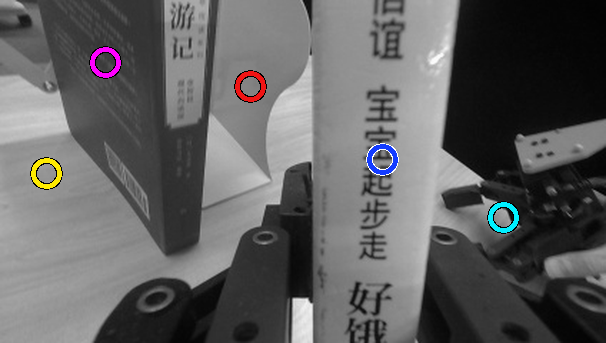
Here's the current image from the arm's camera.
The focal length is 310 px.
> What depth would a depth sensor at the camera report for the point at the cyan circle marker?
~39.3 centimetres
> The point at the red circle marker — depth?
~30.2 centimetres
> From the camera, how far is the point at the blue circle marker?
~5.1 centimetres
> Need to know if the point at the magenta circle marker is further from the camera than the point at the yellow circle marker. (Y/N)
N
